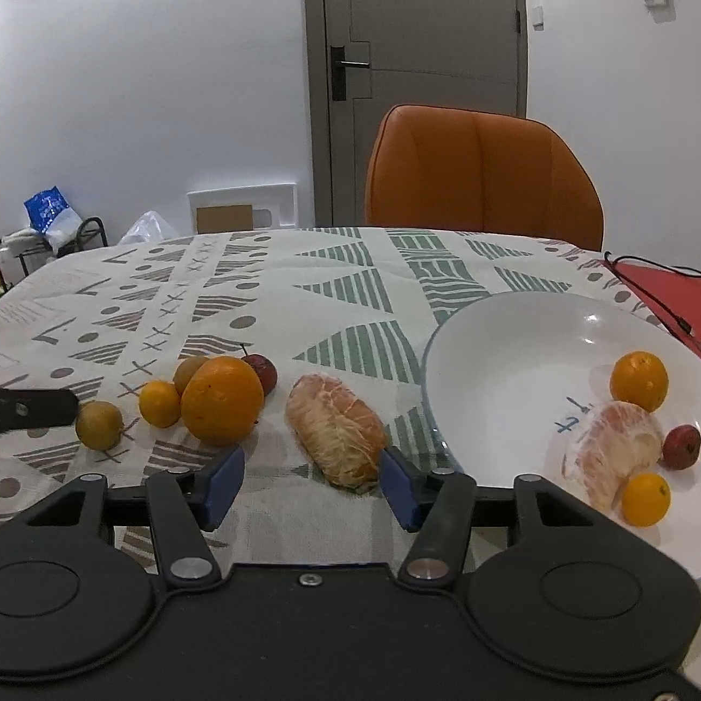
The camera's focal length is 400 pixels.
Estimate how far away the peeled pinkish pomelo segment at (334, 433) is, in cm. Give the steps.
Real span ≈ 3.7 cm
Edges: (307, 456), (368, 406)
Span in pixels = √((368 − 307)² + (456 − 406)²) = 79 px
Depth = focal length × real span ÷ span in pixels = 400 × 3.7 ÷ 79 = 18.7 cm
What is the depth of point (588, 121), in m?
0.88
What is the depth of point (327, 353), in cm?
24.8
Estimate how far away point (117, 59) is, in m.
1.21
